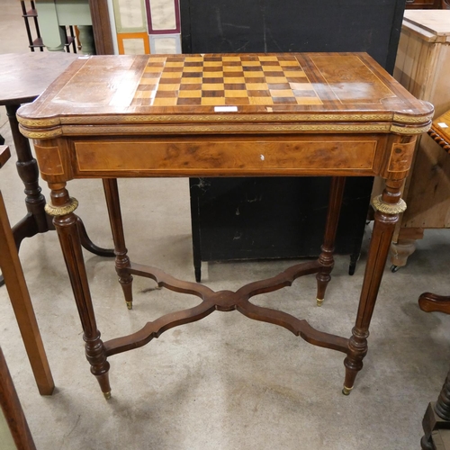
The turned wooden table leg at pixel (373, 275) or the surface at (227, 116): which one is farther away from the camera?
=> My answer is the turned wooden table leg at pixel (373, 275).
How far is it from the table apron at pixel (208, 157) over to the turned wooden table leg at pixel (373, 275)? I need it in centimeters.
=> 48.4 cm
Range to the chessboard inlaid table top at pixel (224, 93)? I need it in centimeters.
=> About 152.4 cm.
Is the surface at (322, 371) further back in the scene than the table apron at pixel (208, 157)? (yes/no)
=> yes
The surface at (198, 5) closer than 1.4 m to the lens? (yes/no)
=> no
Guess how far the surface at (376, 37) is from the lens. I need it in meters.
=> It's roughly 1.936 m from the lens.
